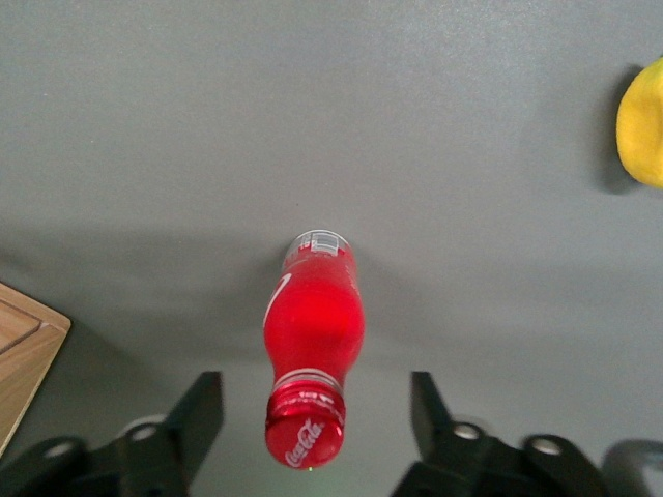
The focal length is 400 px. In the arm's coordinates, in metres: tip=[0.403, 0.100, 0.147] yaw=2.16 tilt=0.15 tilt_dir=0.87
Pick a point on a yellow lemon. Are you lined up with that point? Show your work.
Yellow lemon: at (640, 108)
Where the gripper would land: (311, 385)
Error right in the picture ≈ 0.221 m
Error up in the picture ≈ 0.109 m
Picture right, in the arm's axes = (cos(yaw), sin(yaw)) = (cos(2.16), sin(2.16)) = (-0.556, 0.831)
Picture up, in the arm's axes = (-sin(yaw), cos(yaw)) = (-0.831, -0.556)
Move = error right * picture right + error up * picture up = 0.221 * (-0.556, 0.831) + 0.109 * (-0.831, -0.556) = (-0.213, 0.123) m
Goal = tip + move = (0.403, 0.100) + (-0.213, 0.123) = (0.190, 0.223) m
Length of the move = sqrt((-0.213)^2 + 0.123^2) = 0.246 m
Lined up (within 0.02 m)? 0.246 >= 0.02, so no
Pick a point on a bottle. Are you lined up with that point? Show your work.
Bottle: at (314, 316)
Where the gripper would land: (311, 385)
Error right in the picture ≈ 0.002 m
Error up in the picture ≈ 0.019 m
Picture right, in the arm's axes = (cos(yaw), sin(yaw)) = (cos(2.16), sin(2.16)) = (-0.556, 0.831)
Picture up, in the arm's axes = (-sin(yaw), cos(yaw)) = (-0.831, -0.556)
Move = error right * picture right + error up * picture up = 0.002 * (-0.556, 0.831) + 0.019 * (-0.831, -0.556) = (-0.017, -0.009) m
Goal = tip + move = (0.403, 0.100) + (-0.017, -0.009) = (0.386, 0.091) m
Length of the move = sqrt((-0.017)^2 + (-0.009)^2) = 0.019 m
Lined up (within 0.02 m)? 0.019 < 0.02, so yes
